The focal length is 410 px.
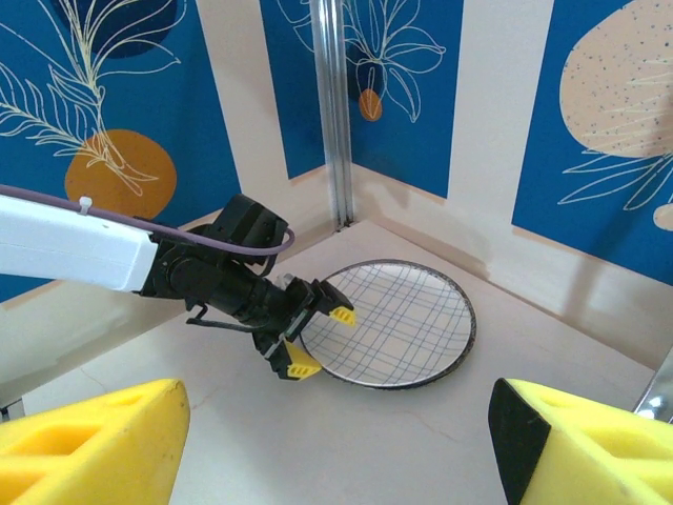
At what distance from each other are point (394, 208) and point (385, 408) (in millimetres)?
433

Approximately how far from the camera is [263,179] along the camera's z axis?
80.7 cm

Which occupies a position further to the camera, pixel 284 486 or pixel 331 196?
pixel 331 196

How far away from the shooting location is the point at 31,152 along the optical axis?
1.788 ft

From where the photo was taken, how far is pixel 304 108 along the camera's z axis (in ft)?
2.633

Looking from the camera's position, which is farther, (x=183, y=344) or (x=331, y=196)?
(x=331, y=196)

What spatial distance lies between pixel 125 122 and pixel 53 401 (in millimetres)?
423

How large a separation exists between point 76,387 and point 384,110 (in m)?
0.683

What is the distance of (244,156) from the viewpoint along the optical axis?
0.760m

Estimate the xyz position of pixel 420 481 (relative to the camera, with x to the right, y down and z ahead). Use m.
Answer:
(0.098, 0.261, 0.468)

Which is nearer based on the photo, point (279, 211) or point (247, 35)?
point (247, 35)

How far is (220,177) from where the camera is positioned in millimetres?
745

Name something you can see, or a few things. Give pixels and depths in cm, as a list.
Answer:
- plaid-grid plate (399, 321): 62.9 cm
- metal corner post (334, 117): 83.5 cm

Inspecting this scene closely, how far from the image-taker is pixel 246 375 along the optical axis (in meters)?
0.609

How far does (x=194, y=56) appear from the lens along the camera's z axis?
0.632 m

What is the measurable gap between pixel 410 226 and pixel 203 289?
524 mm

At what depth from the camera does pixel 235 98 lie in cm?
70.3

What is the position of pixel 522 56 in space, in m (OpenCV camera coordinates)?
(0.243, -0.254, 0.530)
